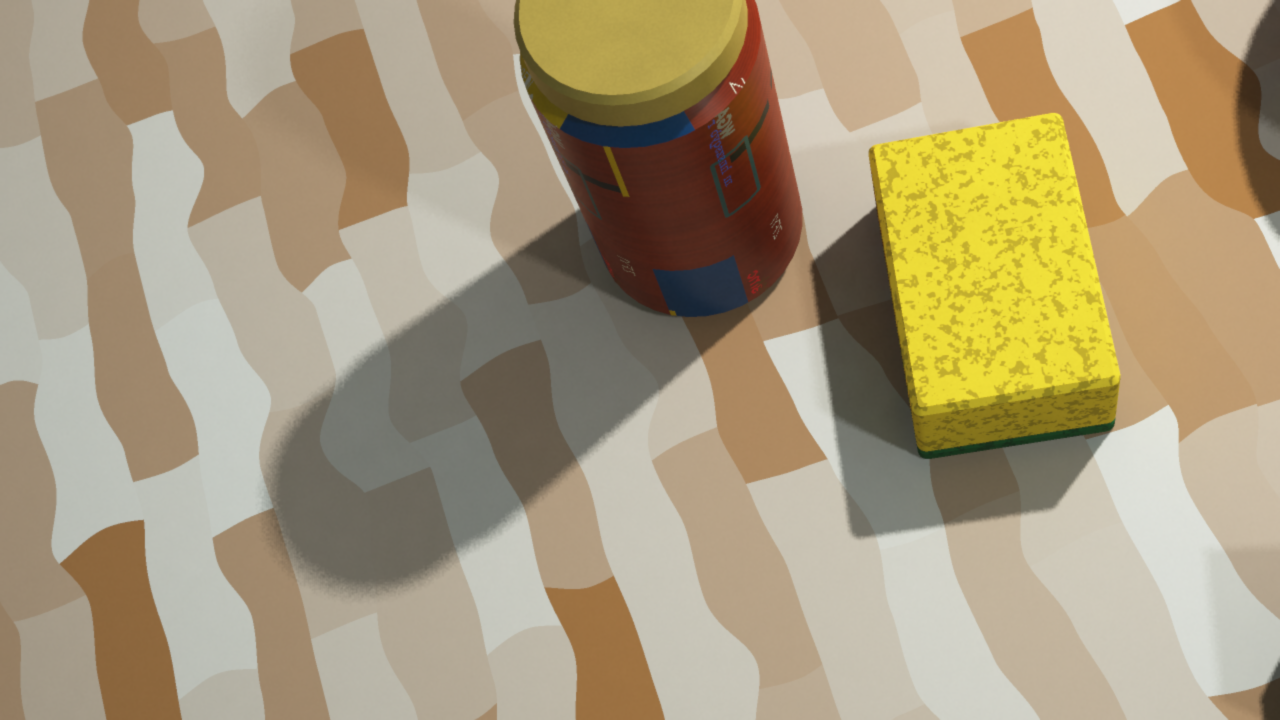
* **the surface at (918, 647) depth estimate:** 560 mm
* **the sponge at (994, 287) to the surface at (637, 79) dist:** 136 mm
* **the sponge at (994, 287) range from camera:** 559 mm
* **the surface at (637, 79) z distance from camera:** 497 mm
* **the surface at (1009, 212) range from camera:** 568 mm
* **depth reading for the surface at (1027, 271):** 559 mm
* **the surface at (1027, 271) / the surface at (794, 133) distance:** 115 mm
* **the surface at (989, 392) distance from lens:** 546 mm
